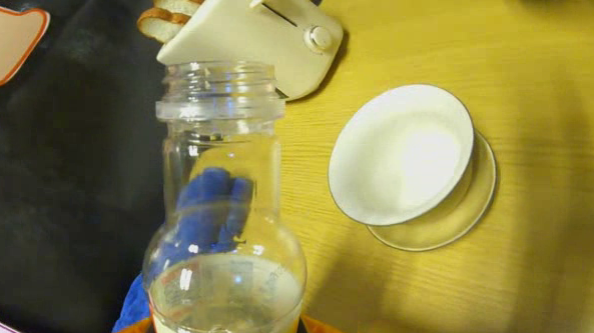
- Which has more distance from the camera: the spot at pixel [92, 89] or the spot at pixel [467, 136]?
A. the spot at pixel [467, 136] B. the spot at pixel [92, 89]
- B
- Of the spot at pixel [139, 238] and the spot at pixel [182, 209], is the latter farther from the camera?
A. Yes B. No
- B
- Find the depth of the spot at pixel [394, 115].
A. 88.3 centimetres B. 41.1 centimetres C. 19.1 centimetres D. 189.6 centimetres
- C
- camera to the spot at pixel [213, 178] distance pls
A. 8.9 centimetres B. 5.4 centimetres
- A
